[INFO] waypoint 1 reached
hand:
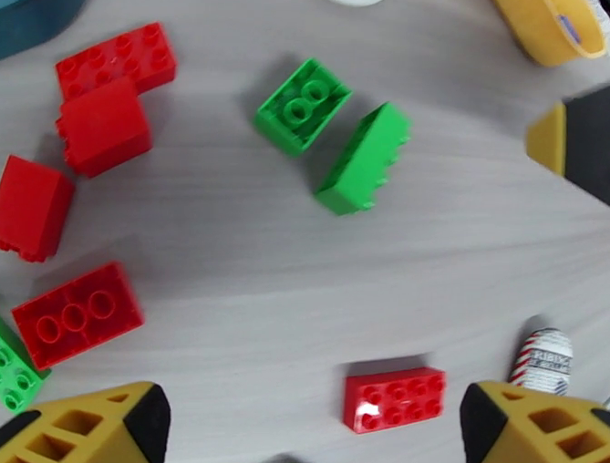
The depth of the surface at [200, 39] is 201 mm.
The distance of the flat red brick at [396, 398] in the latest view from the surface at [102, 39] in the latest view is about 273 mm.
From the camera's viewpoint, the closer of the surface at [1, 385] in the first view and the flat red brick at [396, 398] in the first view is the surface at [1, 385] in the first view.
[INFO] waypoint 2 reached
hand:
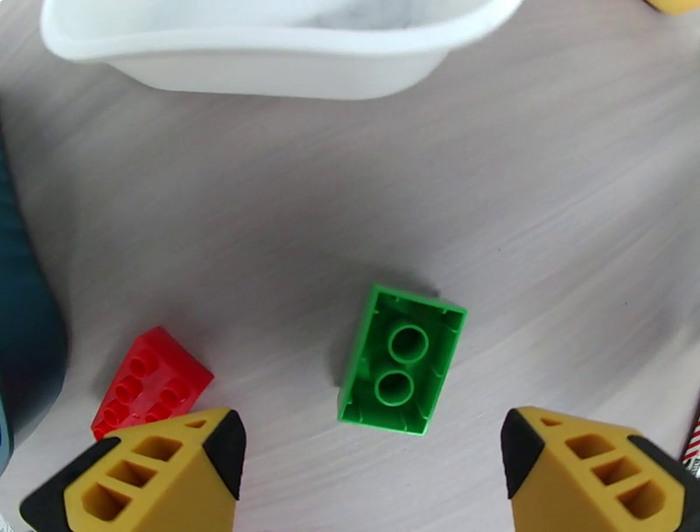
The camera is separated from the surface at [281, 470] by 133 mm.
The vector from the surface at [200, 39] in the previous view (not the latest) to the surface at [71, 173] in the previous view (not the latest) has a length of 107 mm.
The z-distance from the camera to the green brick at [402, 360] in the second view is 110 mm.
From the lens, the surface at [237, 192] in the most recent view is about 127 mm away.
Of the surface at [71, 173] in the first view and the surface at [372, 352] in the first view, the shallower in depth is the surface at [71, 173] in the first view.
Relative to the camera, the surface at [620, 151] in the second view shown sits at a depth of 142 mm.
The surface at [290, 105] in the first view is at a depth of 195 mm.
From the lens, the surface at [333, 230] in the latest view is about 131 mm away.
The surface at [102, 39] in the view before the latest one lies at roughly 178 mm from the camera.
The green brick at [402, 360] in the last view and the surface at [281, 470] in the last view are 77 mm apart.
